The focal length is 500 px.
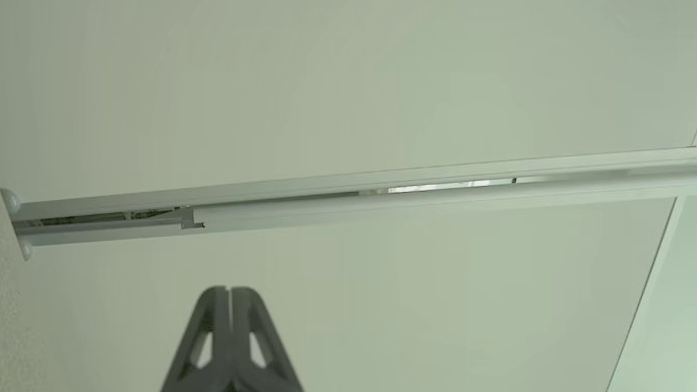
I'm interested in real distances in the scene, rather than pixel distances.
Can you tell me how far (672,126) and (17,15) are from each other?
35.92 inches

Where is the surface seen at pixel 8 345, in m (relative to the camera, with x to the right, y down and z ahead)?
(-0.234, 0.102, 0.296)

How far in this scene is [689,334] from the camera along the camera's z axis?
1034 millimetres

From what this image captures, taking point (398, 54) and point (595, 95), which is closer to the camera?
point (398, 54)

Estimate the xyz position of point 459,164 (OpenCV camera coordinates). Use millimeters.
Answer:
(158, -44, 787)

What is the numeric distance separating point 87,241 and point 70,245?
0.091ft

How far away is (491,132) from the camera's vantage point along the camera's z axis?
30.70 inches

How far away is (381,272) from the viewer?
2.729 feet

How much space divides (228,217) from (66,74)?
29.3 centimetres

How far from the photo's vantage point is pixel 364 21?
0.679 meters

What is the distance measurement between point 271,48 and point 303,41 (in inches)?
1.62

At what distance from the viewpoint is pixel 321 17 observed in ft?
2.176

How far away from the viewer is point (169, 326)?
2.527 feet

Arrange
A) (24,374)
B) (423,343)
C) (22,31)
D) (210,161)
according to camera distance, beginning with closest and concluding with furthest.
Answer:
(24,374) < (22,31) < (210,161) < (423,343)

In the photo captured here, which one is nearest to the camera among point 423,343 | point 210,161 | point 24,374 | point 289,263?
point 24,374

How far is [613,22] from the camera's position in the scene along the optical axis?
75.6 centimetres

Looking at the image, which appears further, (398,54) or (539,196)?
(539,196)

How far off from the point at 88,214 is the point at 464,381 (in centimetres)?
74.6

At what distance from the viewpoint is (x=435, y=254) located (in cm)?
84.3

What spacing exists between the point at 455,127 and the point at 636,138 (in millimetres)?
278

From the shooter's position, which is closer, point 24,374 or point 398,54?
point 24,374

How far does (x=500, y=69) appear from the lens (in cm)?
74.6

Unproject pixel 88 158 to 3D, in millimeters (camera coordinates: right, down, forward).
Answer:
(-357, -57, 646)
